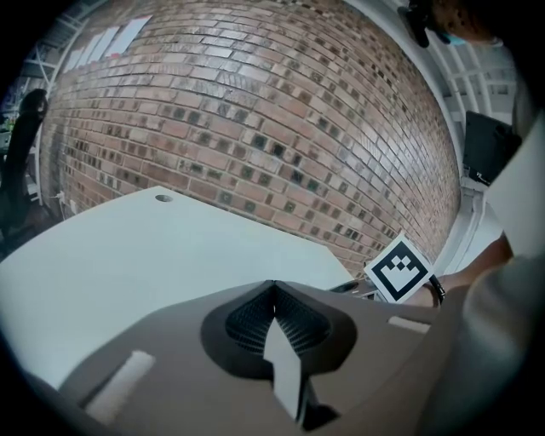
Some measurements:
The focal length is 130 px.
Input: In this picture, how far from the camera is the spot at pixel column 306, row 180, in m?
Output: roughly 0.50 m
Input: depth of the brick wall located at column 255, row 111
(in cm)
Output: roughly 38 cm
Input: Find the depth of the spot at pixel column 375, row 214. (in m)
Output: roughly 0.61 m
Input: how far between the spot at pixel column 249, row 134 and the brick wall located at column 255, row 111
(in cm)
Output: roughly 9 cm
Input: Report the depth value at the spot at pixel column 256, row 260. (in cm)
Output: roughly 30 cm
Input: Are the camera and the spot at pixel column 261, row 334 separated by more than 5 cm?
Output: yes
